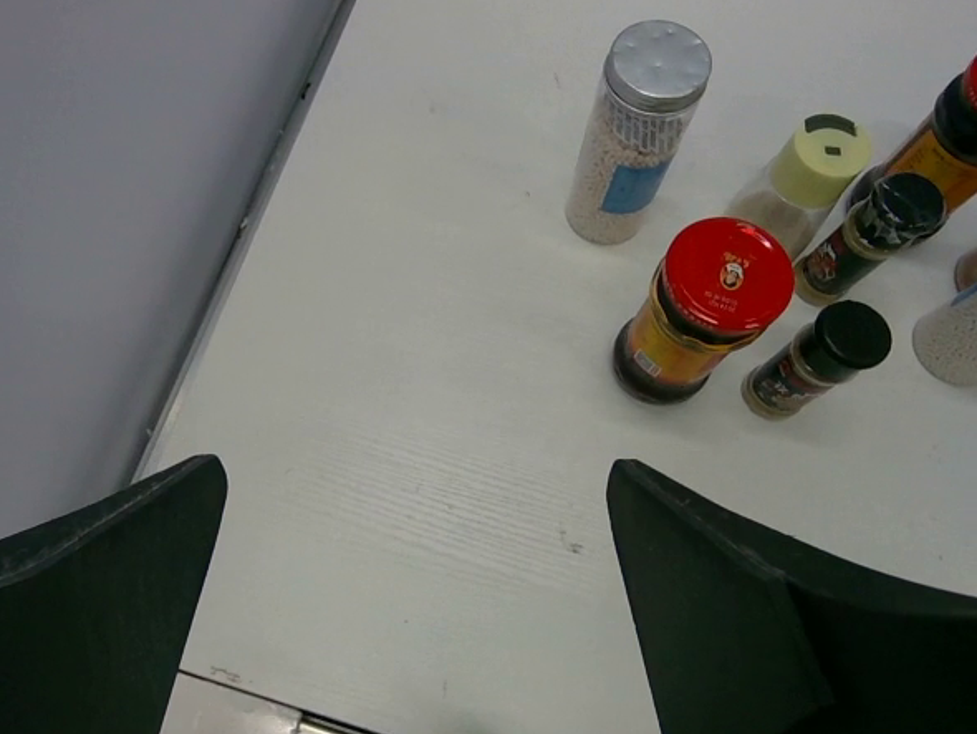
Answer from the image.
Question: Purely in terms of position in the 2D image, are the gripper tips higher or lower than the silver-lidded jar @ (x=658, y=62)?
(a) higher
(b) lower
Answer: (b) lower

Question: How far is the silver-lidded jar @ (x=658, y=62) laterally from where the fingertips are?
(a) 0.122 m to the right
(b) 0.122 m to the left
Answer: (a) 0.122 m to the right

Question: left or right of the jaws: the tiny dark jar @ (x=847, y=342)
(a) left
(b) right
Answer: (b) right

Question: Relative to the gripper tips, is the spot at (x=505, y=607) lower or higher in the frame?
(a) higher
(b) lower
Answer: (b) lower

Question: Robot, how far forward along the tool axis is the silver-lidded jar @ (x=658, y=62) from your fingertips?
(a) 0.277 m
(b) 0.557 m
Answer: (a) 0.277 m

